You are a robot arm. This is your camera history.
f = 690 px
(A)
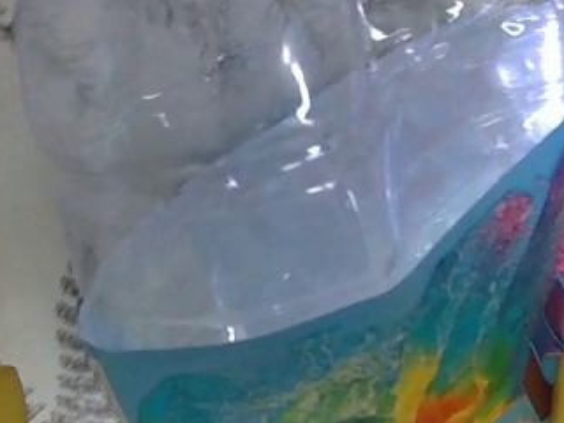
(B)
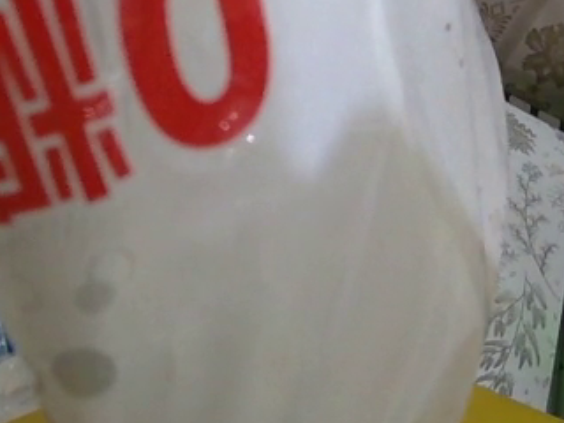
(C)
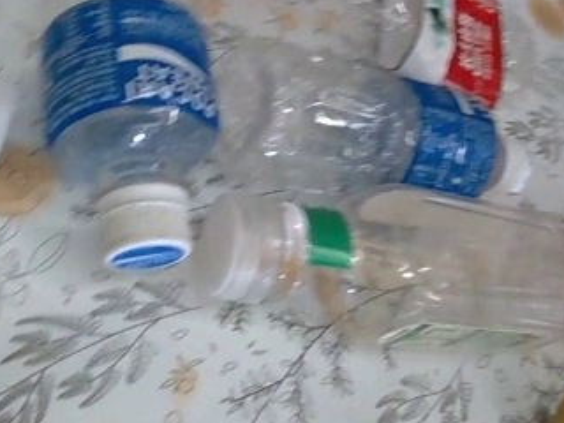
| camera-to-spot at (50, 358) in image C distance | 238 mm |
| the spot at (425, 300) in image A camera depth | 80 mm |
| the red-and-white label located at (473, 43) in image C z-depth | 382 mm |
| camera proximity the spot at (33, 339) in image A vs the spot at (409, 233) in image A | The spot at (409, 233) in image A |
